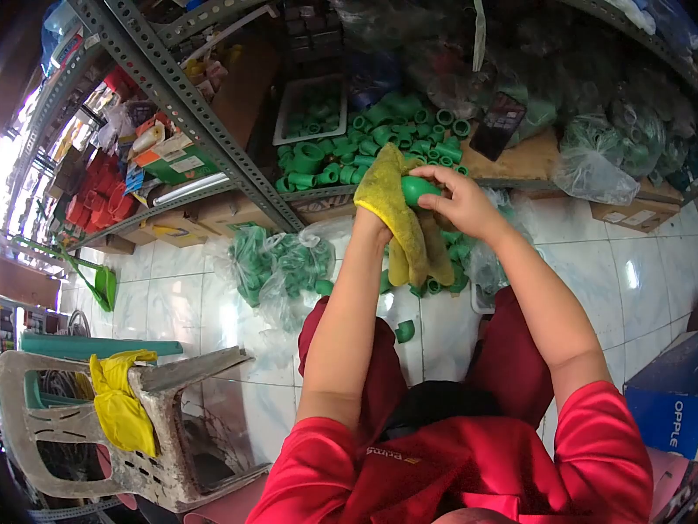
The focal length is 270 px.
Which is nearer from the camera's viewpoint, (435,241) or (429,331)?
(435,241)

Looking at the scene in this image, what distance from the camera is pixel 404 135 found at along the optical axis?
57.1 centimetres

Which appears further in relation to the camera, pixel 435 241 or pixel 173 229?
pixel 173 229

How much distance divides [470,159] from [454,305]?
43.2 centimetres

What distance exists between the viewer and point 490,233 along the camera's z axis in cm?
29.7

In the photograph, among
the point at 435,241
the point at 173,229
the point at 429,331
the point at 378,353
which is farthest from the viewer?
the point at 173,229

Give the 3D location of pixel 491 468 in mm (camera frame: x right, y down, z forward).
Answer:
(133, 196, 172)

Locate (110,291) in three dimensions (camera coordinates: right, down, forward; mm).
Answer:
(-1363, 155, 1064)

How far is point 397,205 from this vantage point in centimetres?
32.9

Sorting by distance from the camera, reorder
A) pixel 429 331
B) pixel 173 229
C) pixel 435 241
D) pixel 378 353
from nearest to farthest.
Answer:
pixel 378 353
pixel 435 241
pixel 429 331
pixel 173 229

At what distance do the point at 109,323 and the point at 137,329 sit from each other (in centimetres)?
32.6

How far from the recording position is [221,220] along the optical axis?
0.836 m

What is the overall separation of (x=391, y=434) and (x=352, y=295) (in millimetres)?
230

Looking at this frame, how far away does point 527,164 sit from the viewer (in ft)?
1.814

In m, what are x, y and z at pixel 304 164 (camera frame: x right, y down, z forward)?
(-0.108, -0.233, 0.607)

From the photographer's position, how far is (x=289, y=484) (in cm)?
17.6

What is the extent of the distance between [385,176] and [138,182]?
2.271ft

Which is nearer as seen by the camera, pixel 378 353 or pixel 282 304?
pixel 378 353

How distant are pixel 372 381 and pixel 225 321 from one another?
74.0 cm

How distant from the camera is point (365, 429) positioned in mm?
373

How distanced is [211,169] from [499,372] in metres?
0.756

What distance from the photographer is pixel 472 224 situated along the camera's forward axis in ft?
0.989

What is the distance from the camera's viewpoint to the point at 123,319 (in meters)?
1.056
